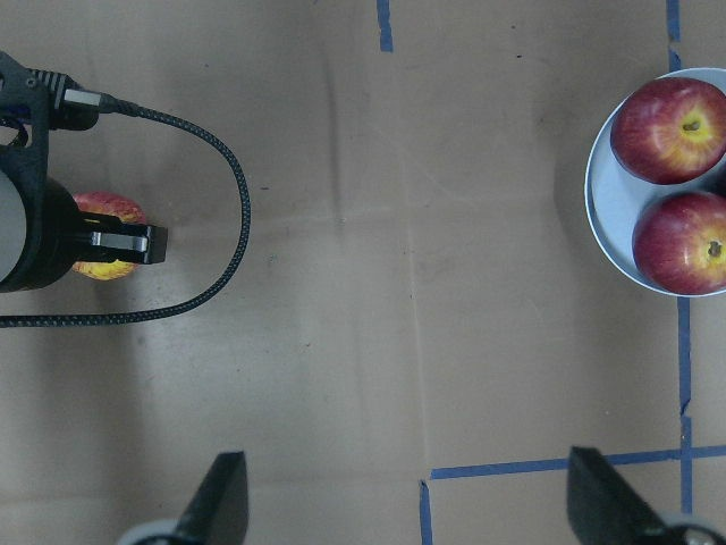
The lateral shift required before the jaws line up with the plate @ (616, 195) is 195 millimetres to the right.
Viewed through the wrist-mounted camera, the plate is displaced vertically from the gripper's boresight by 94 millimetres up.
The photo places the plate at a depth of 439 millimetres.
